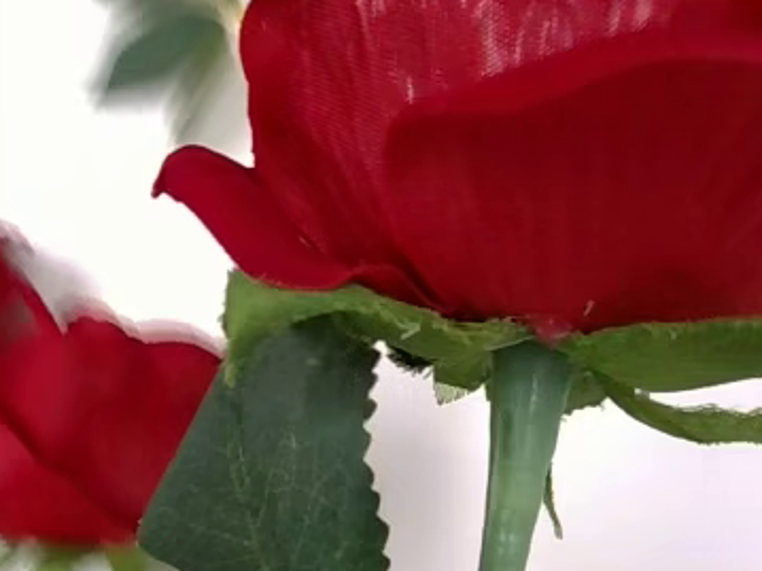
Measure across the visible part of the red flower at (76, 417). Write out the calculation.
Real size ≈ 5.7 cm
Edges: (51, 542), (97, 319)
Apparent size = sqrt((97 - 51)^2 + (542 - 319)^2) = 228 px
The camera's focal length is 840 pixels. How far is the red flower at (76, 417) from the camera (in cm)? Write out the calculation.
Depth = focal length * real size / apparent size = 840 * 5.7 / 228 = 21.0 cm
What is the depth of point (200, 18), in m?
0.30
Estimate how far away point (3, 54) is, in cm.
32.7
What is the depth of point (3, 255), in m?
0.25
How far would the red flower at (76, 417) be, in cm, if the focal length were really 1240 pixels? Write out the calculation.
Depth = focal length * real size / apparent size = 1240 * 5.7 / 228 = 31.0 cm
